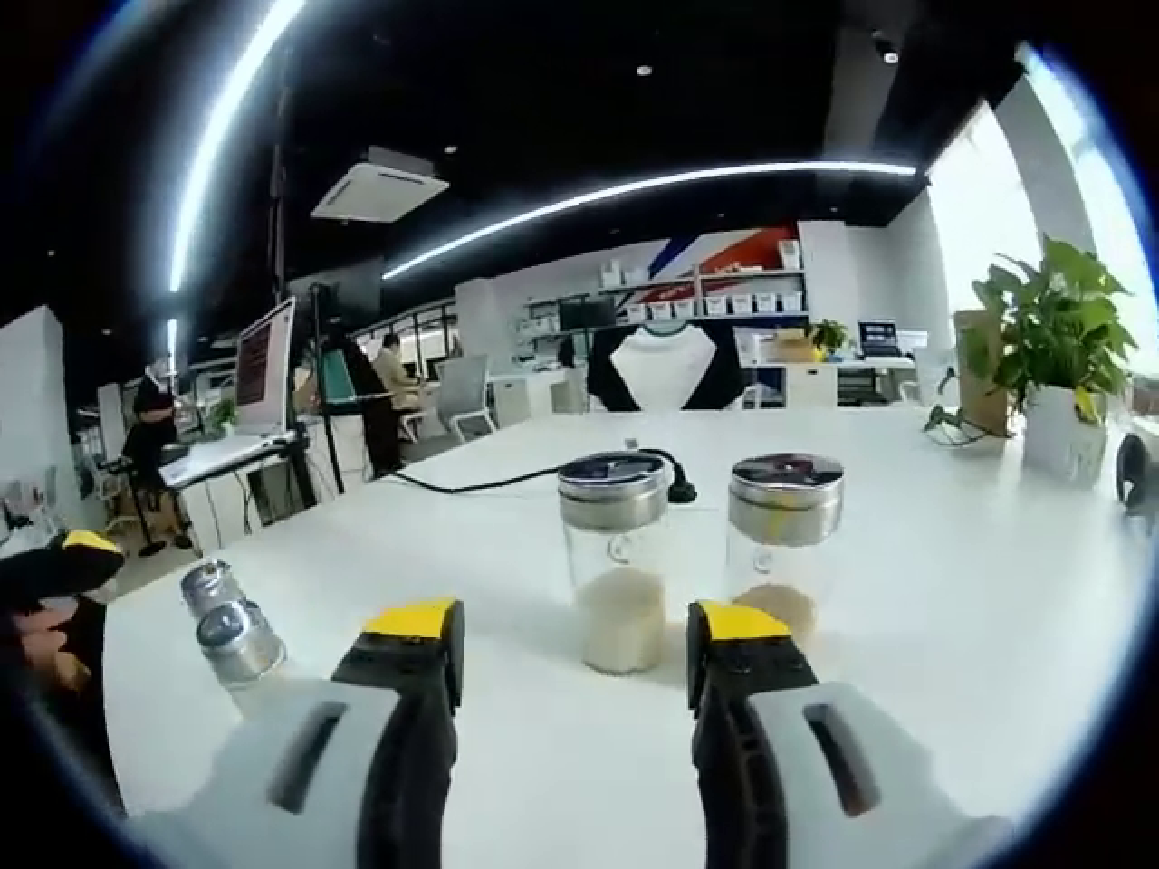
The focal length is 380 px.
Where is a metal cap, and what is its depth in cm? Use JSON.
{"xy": [613, 493], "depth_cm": 16.8}
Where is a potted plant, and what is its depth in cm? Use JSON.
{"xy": [830, 335], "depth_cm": 234.0}
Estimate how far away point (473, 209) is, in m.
3.605
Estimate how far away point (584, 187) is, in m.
3.460
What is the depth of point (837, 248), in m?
3.494
